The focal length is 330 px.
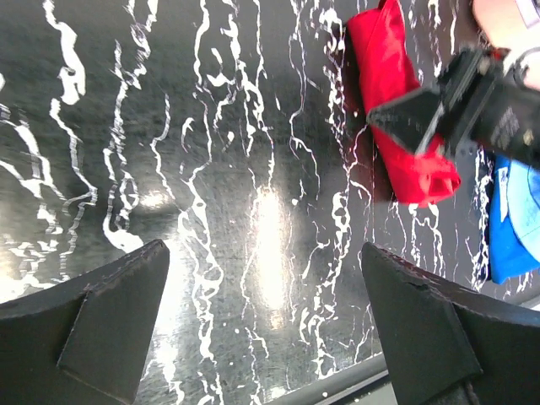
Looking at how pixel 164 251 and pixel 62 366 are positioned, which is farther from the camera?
pixel 164 251

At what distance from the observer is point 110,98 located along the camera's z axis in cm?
23.8

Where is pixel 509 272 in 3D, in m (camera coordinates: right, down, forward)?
(0.386, 0.108, 0.528)

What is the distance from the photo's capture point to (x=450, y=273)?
47.9cm

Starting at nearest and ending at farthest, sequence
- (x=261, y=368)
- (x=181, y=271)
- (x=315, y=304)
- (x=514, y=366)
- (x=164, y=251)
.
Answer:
1. (x=514, y=366)
2. (x=164, y=251)
3. (x=181, y=271)
4. (x=261, y=368)
5. (x=315, y=304)

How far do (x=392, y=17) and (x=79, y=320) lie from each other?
0.37 metres

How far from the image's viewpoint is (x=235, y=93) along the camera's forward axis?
0.947 ft

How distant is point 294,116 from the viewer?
32.2 centimetres

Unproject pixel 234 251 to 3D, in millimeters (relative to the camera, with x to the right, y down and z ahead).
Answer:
(-33, 41, 295)

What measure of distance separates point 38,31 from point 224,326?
0.857 feet

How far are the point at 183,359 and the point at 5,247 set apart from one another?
156mm

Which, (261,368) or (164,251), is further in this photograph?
(261,368)

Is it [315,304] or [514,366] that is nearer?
[514,366]

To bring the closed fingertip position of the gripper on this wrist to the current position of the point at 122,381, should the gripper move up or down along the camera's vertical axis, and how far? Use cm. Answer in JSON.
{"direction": "down", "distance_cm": 3.5}

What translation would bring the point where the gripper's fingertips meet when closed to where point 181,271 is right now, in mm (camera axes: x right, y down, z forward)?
(-72, 35, 122)

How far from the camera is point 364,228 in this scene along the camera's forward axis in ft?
1.25

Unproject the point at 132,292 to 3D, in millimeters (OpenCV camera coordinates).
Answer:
(-45, 28, 106)

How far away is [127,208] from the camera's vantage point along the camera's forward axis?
0.25 m

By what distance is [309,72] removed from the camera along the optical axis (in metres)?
0.33

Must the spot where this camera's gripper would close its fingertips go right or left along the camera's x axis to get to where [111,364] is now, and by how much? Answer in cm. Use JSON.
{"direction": "left", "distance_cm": 4.4}

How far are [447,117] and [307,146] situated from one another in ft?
0.43

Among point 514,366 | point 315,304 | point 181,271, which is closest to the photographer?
point 514,366

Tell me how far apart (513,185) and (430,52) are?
0.856 ft

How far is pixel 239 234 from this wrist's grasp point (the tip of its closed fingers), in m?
0.15

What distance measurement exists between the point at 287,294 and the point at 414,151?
184 millimetres

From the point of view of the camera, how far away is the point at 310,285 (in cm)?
34.3

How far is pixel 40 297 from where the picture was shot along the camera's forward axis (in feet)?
0.26
